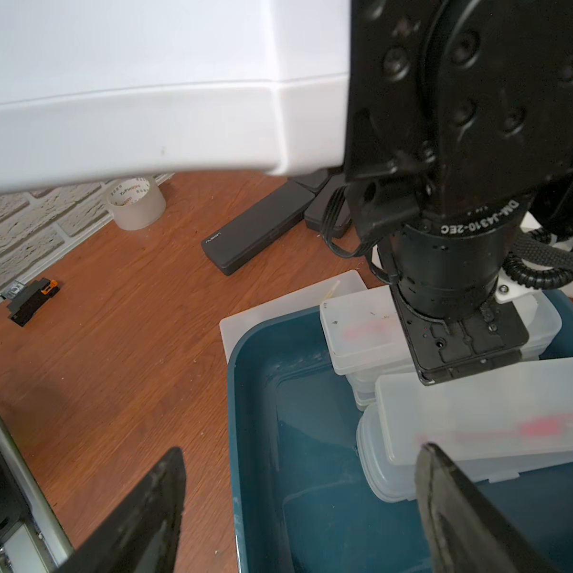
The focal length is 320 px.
In the approach direction, what's the distance between the fingertips and the blue storage box at (231,397) in mm? Around 164mm
To get my fingers lined up with the blue storage box at (231,397), which way and how far do I move sideways in mm? Left by 71mm
